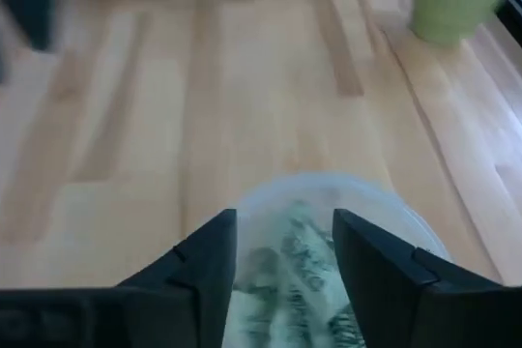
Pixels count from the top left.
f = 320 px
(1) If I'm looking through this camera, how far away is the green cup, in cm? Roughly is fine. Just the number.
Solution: 31
